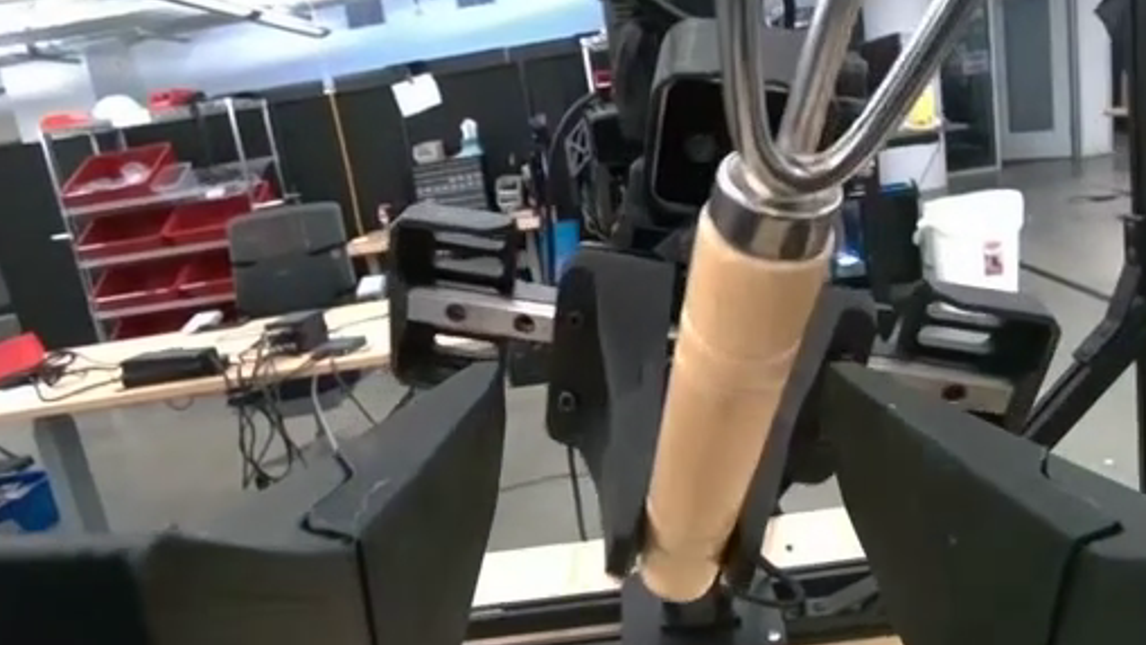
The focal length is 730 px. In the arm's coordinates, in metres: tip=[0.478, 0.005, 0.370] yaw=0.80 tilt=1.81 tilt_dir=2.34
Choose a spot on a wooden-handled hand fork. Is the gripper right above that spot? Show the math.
Wooden-handled hand fork: pixel (723, 382)
Going straight down, the gripper lands at: (671, 402)
Gap right in the picture: about 0.007 m
Gap up in the picture: about -0.006 m (as if seen from straight overhead; perspective puts the point's pixel above the landing spot)
Picture right, in the arm's axes = (cos(yaw), sin(yaw)) = (cos(0.80), sin(0.80)) = (0.697, 0.717)
Picture up, in the arm's axes = (-sin(yaw), cos(yaw)) = (-0.717, 0.697)
Move = gap right * picture right + gap up * picture up = 0.007 * (0.697, 0.717) + (-0.006) * (-0.717, 0.697) = (0.009, 0.001) m
Target = tip + move = (0.478, 0.005) + (0.009, 0.001) = (0.487, 0.006) m
Length of the move = sqrt(0.009^2 + 0.001^2) = 0.009 m
Lined up (within 0.02 m)? 0.009 < 0.02, so yes
